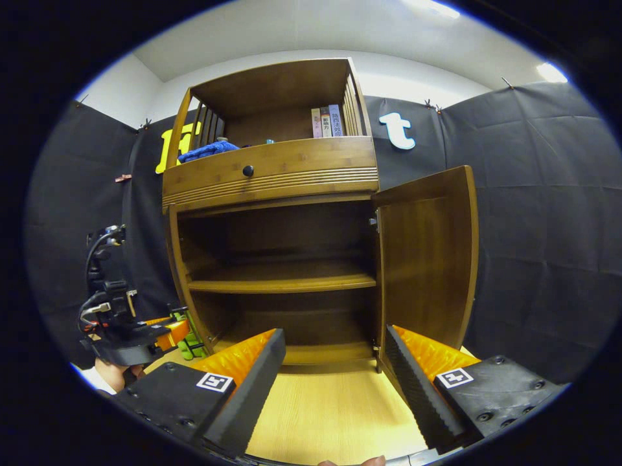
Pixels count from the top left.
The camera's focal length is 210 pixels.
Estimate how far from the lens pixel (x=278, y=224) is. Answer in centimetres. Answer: approximately 84.6 centimetres
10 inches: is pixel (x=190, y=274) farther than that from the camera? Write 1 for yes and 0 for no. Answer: 1
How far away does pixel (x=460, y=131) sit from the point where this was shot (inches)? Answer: approximately 32.9 inches
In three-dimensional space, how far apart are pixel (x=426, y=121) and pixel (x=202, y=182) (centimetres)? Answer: approximately 128.3 centimetres
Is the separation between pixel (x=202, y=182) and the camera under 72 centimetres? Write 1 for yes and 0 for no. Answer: 1
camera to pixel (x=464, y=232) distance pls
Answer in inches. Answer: approximately 6.7 inches
